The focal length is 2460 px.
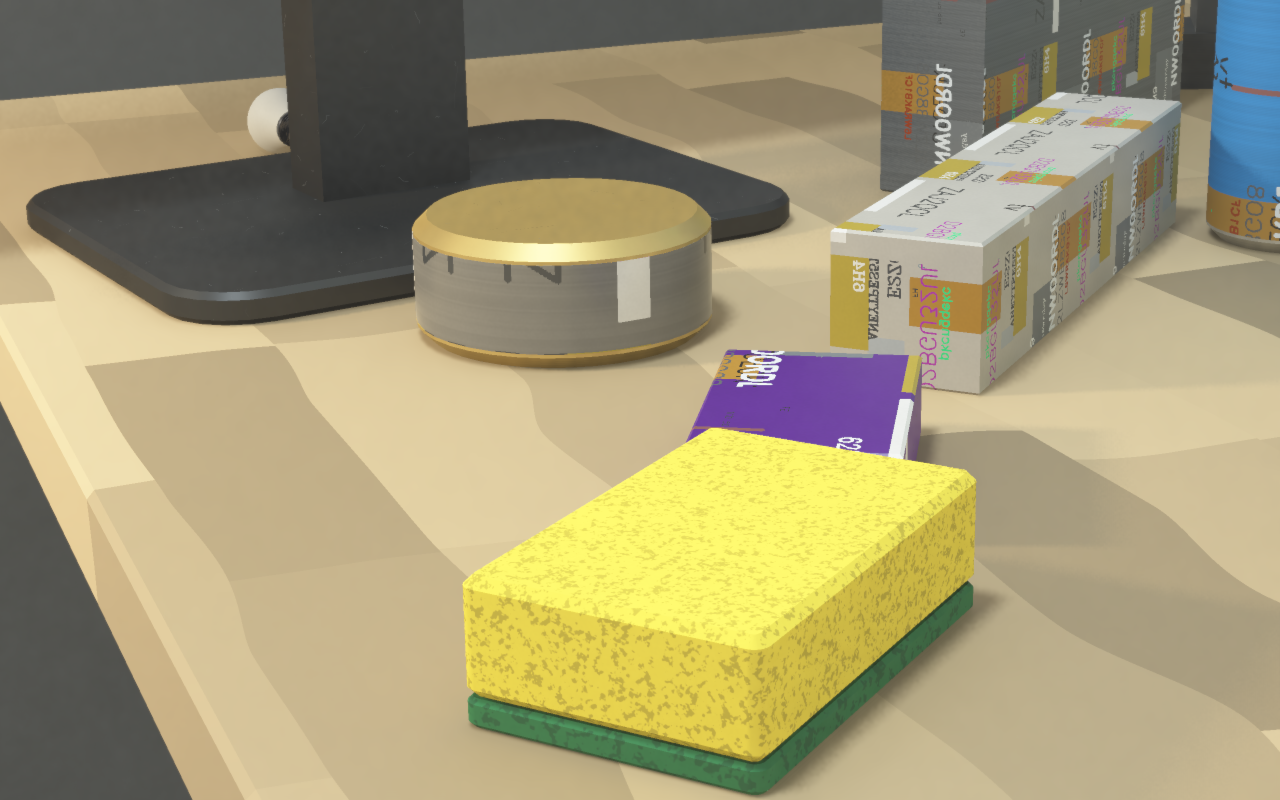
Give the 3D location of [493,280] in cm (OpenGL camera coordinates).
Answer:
(-4.0, 3.2, -66.3)

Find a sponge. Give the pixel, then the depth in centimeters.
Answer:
[721, 606], 43.6 centimeters

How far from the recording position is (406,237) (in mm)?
769

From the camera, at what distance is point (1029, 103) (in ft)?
2.813

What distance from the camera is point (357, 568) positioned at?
536mm

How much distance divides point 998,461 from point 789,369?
5.5 centimetres

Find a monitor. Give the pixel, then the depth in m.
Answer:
(352, 177), 0.819 m

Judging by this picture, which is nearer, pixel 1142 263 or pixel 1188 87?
pixel 1142 263

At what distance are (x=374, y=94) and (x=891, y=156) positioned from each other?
0.180 meters

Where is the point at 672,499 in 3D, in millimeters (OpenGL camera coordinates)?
(6, -20, -487)

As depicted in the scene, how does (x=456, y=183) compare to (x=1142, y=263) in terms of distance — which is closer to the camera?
(x=1142, y=263)

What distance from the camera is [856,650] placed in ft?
1.501

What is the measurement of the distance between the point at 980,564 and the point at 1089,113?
0.286 meters

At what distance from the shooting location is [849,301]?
65.0 cm

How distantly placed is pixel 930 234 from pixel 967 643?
0.172m

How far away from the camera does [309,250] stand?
0.756 m

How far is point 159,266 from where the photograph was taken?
2.432 feet

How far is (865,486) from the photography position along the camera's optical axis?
19.38 inches

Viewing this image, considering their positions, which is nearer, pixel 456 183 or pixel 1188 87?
pixel 456 183
